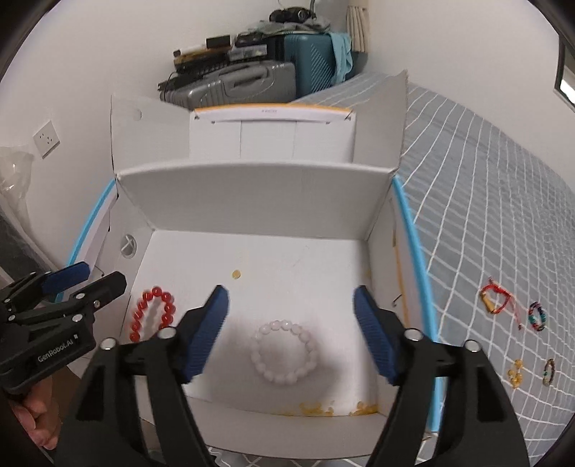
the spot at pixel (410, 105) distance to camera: 27 in
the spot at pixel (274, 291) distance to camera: 10 in
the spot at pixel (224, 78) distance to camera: 20 in
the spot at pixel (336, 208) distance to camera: 10 in
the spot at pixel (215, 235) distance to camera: 12 in
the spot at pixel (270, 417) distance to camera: 7 in
